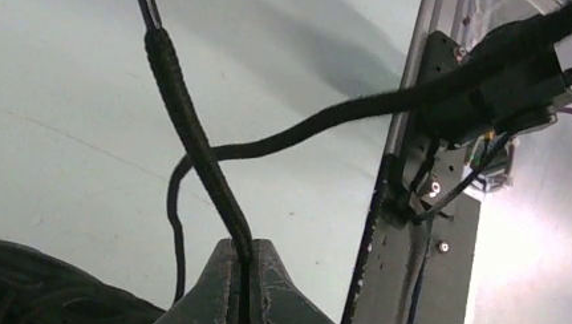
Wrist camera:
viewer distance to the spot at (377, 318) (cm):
48.0
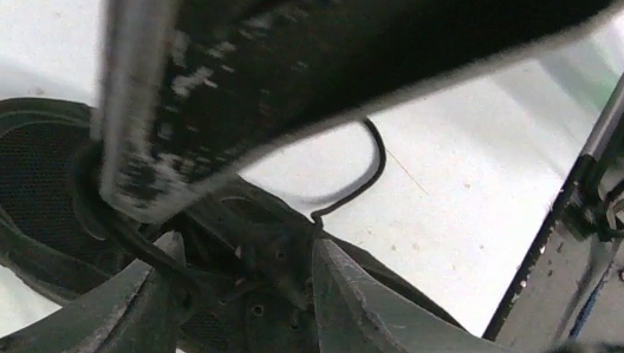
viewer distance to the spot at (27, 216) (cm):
19.7
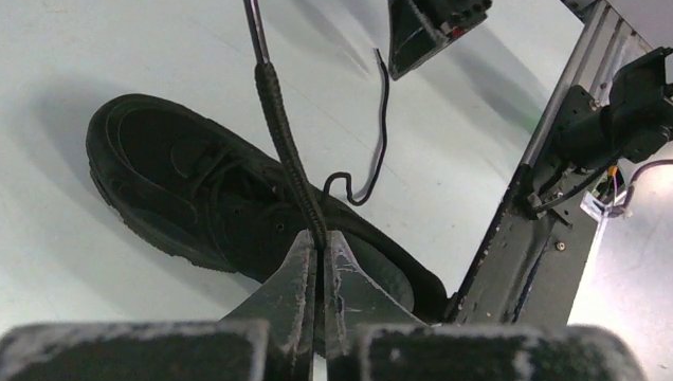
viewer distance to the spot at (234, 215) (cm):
28.8
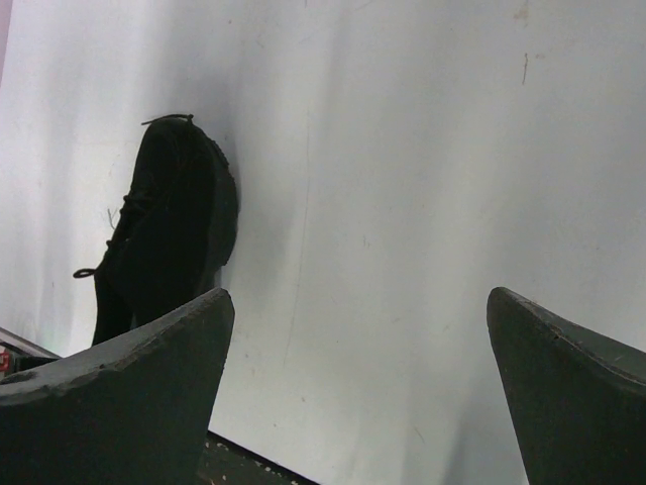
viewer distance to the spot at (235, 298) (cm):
47.7
